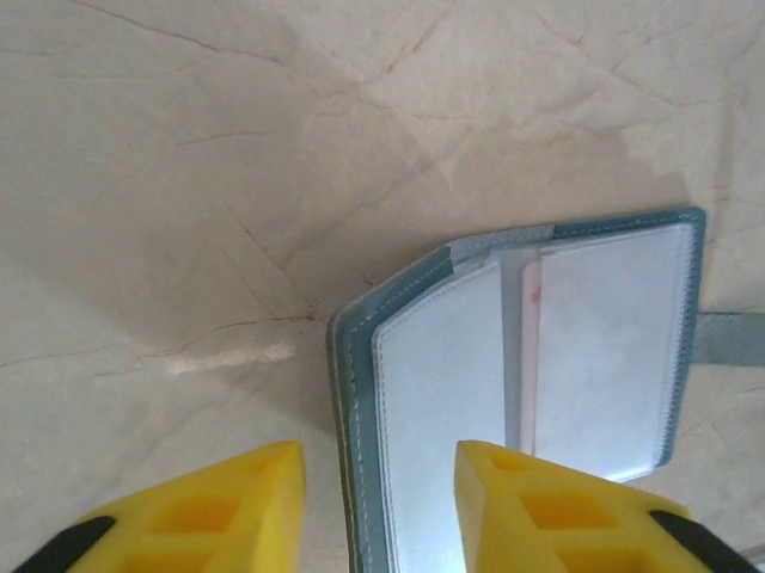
In the plane perpendicular to the gripper's axis, the tool must move to align with the pale pink VIP card by 0.05 m to the right and 0.02 m up.
In the gripper's forward direction, the gap from the tips to the pale pink VIP card measures 0.06 m.
